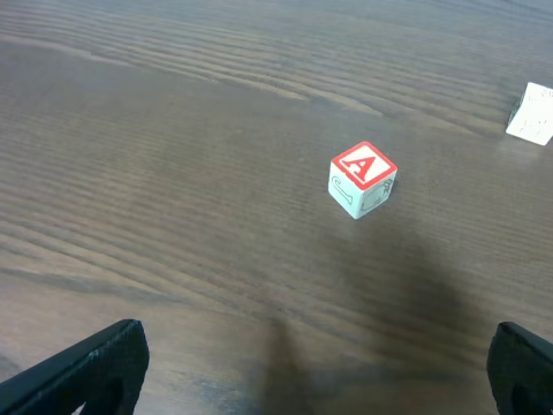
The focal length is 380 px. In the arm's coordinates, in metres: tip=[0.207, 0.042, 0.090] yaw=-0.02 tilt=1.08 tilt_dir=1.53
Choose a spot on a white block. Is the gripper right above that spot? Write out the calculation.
White block: pixel (540, 108)
Where the gripper would land: (303, 404)
Offset right in the picture ≈ 0.163 m
Offset up in the picture ≈ 0.182 m
Picture right, in the arm's axes = (cos(yaw), sin(yaw)) = (cos(-0.02), sin(-0.02)) = (1.000, -0.020)
Picture up, in the arm's axes = (-sin(yaw), cos(yaw)) = (0.020, 1.000)
Move = offset right × picture right + offset up × picture up = 0.163 × (1.000, -0.020) + 0.182 × (0.020, 1.000) = (0.167, 0.179) m
Goal = tip + move = (0.207, 0.042) + (0.167, 0.179) = (0.374, 0.221) m
Distance to move = √(0.167² + 0.179²) = 0.245 m
Lined up (within 0.02 m)? 0.245 ≥ 0.02, so no
